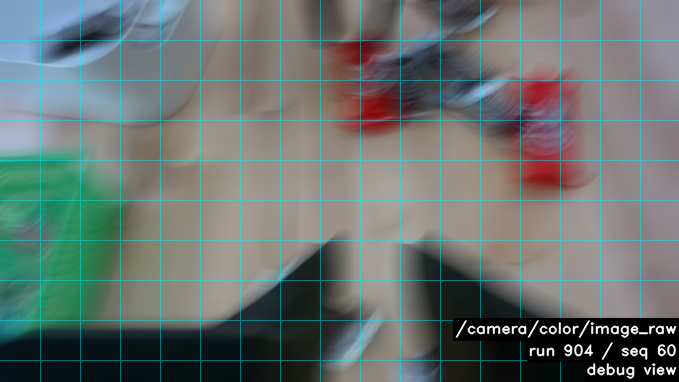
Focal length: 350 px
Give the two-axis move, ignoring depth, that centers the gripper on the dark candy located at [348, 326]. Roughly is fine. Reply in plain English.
Just 1 cm to the left and 9 cm down.

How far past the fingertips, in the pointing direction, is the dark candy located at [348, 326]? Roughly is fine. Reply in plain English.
Estimated 8 cm.

